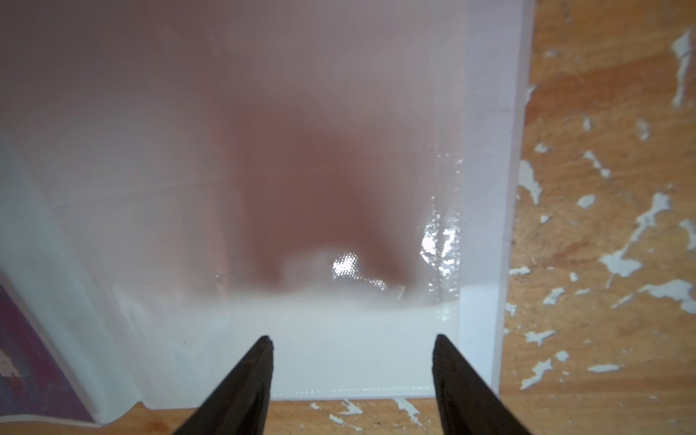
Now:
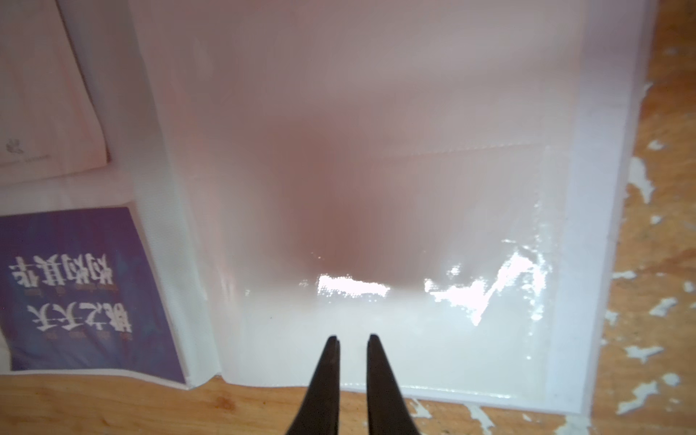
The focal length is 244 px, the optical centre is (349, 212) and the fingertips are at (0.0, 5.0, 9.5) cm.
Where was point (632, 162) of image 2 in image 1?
[521, 166]
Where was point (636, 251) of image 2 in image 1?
[529, 248]
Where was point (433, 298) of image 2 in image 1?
[349, 303]
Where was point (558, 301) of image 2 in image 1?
[464, 299]
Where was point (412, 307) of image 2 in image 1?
[331, 314]
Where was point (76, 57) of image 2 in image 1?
out of view
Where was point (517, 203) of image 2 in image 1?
[418, 210]
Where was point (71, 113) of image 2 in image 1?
out of view
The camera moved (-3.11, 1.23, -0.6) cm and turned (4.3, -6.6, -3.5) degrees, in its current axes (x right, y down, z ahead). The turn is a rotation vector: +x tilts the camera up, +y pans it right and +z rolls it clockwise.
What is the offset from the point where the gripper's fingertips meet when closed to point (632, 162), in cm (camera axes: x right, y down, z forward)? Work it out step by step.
Same point in image 1: (521, 166)
Lens distortion: small
Corrected for the turn = (521, 166) rotated by (-4.3, 6.6, 3.5) degrees = (567, 194)
Disparity in x = 567 - 632 = -65 px
Pixels from centre = 567 - 349 = 218 px
Depth = (focal length * move right - pixels from centre * move ahead) / disparity = (244 * (-3.11) - 218 * (-0.6)) / (-65) = (-758.84 - (-130.8)) / (-65) = -628.04 / (-65) = 9.7 cm
Right of the camera = (x - centre x) * depth / focal length = (632 - 349) * 9.7 / 244 = 11.3 cm
Down from the camera = (y - centre y) * depth / focal length = (162 - 212) * 9.7 / 244 = -2.0 cm
From the fingertips = (right, down, depth) - fingertips = (11.3, -2.0, 9.7) - (0.0, 5.0, 9.5) = (11.3, -7.0, 0.2) cm
Between the fingers? no
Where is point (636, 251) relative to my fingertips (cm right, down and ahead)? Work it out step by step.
Same point in image 1: (529, 248)
Lens distortion: small
Corrected for the turn = (529, 248) rotated by (-4.3, 6.6, 3.5) degrees = (577, 285)
Disparity in x = 577 - 636 = -59 px
Pixels from centre = 577 - 349 = 228 px
Depth = (focal length * move right - pixels from centre * move ahead) / disparity = (244 * (-3.11) - 228 * (-0.6)) / (-59) = (-758.84 - (-136.8)) / (-59) = -622.04 / (-59) = 10.5 cm
Right of the camera = (x - centre x) * depth / focal length = (636 - 349) * 10.5 / 244 = 12.4 cm
Down from the camera = (y - centre y) * depth / focal length = (251 - 212) * 10.5 / 244 = 1.7 cm
From the fingertips = (right, down, depth) - fingertips = (12.4, 1.7, 10.5) - (0.0, 5.0, 9.5) = (12.4, -3.3, 1.0) cm
Between the fingers? no
